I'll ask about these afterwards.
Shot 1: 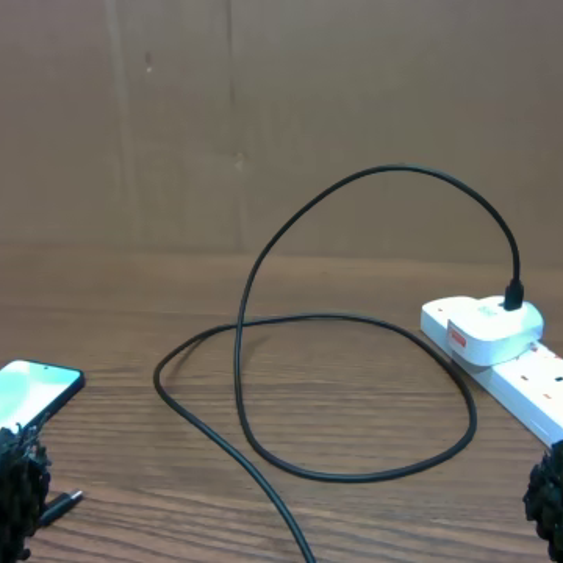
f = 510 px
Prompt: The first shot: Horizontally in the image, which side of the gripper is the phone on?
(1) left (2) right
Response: 1

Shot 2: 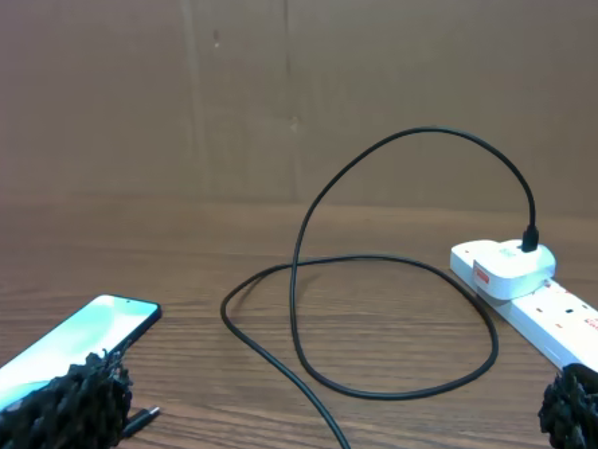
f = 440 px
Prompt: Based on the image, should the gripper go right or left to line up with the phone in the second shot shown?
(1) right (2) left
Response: 2

